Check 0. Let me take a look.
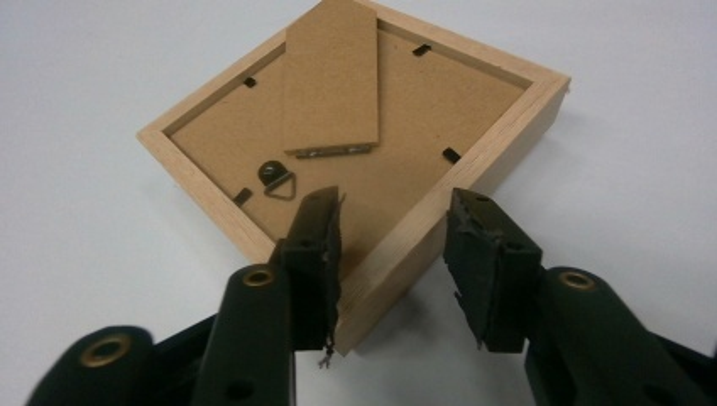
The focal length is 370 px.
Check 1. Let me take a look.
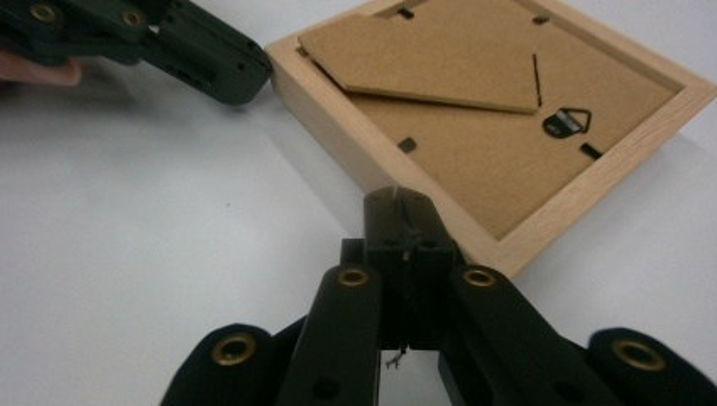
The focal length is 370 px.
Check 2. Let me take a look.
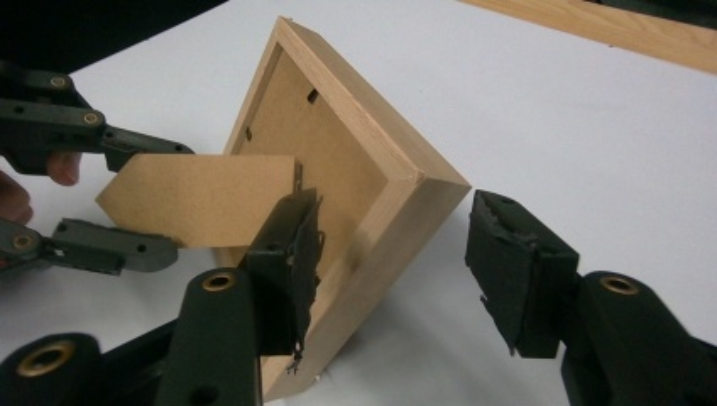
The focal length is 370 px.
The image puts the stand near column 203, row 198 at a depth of 15 cm.
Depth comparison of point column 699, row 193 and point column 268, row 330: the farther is point column 699, row 193.
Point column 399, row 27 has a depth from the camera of 35 cm.
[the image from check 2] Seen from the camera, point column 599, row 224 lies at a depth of 19 cm.
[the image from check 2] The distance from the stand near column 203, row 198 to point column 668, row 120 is 27 cm.
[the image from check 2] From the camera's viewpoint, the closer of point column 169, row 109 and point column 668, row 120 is point column 668, row 120.
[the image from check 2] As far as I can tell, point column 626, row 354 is 5 cm from the camera.
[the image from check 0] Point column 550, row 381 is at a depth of 6 cm.
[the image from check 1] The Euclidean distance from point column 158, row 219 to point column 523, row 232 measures 13 cm.
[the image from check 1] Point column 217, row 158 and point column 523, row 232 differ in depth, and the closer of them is point column 523, row 232.
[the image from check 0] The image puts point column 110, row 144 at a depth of 20 cm.
